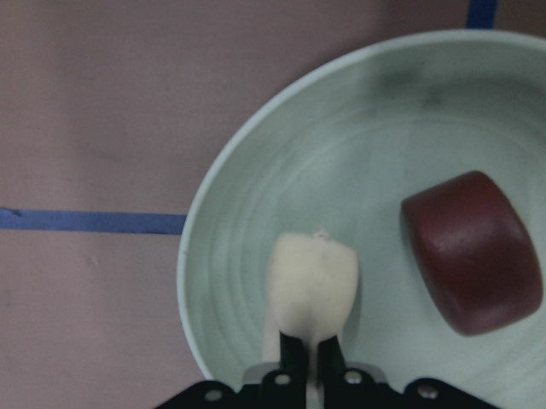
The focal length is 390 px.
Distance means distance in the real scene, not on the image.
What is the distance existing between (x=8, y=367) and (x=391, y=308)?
0.677 feet

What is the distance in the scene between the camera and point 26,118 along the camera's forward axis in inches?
6.51

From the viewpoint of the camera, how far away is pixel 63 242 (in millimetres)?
185

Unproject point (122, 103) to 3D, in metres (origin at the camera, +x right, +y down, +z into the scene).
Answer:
(-0.063, -0.041, 0.162)

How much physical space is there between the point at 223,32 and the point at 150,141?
53 millimetres

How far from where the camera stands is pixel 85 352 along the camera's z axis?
0.208 m

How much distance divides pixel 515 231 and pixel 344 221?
6.5 centimetres

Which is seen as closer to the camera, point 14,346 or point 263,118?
point 263,118

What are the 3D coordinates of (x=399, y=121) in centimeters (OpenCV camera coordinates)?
(4.9, -3.3, 15.6)

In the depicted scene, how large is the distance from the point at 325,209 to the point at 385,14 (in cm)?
7.9

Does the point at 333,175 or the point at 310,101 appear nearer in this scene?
the point at 310,101

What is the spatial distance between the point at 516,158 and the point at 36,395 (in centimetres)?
27.2

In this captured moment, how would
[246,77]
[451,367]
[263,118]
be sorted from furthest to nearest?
1. [451,367]
2. [246,77]
3. [263,118]

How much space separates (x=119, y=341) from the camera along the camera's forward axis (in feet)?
0.671

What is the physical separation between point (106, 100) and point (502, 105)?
156mm

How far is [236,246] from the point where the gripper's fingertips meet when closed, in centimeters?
5.1

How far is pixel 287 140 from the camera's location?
6.06 inches

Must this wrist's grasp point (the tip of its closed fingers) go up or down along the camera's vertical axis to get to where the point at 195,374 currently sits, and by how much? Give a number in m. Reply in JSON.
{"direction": "down", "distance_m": 0.033}

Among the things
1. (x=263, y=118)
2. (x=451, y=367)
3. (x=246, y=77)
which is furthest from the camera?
(x=451, y=367)

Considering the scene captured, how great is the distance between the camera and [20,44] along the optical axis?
0.509 feet

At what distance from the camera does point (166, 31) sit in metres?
0.152

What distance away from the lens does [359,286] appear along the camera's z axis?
0.183 metres

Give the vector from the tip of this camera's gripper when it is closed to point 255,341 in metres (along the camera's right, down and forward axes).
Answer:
(-0.022, 0.008, 0.030)

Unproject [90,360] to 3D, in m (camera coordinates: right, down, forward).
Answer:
(-0.099, 0.083, 0.209)

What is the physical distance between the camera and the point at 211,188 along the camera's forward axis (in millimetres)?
146

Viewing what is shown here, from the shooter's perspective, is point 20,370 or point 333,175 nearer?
point 333,175

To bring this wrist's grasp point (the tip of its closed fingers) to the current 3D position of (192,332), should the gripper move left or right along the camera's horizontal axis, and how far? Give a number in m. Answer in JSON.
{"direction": "left", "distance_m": 0.048}
